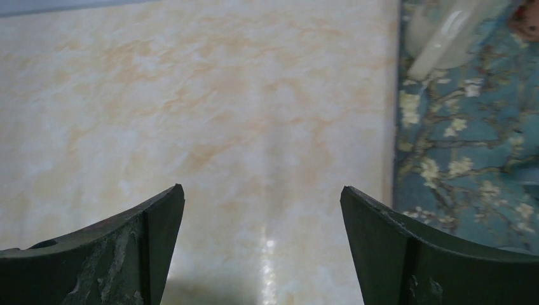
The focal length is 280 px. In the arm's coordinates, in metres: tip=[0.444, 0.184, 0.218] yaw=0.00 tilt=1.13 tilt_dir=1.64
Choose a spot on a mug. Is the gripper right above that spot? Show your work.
Mug: at (452, 25)
Where the gripper would land: (288, 211)
Offset right in the image ~ 0.169 m
Offset up in the image ~ 0.169 m
Image right, in the arm's axes = (cos(yaw), sin(yaw)) = (cos(0.00), sin(0.00)) = (1.000, 0.000)
Image up, in the arm's axes = (-sin(yaw), cos(yaw)) = (0.000, 1.000)
Move = offset right * image right + offset up * image up = 0.169 * (1.000, 0.000) + 0.169 * (0.000, 1.000) = (0.169, 0.169) m
Target = tip + move = (0.444, 0.184) + (0.169, 0.169) = (0.613, 0.353) m
Distance to move = sqrt(0.169**2 + 0.169**2) = 0.239 m
Lined up (within 0.02 m)? 0.239 >= 0.02, so no
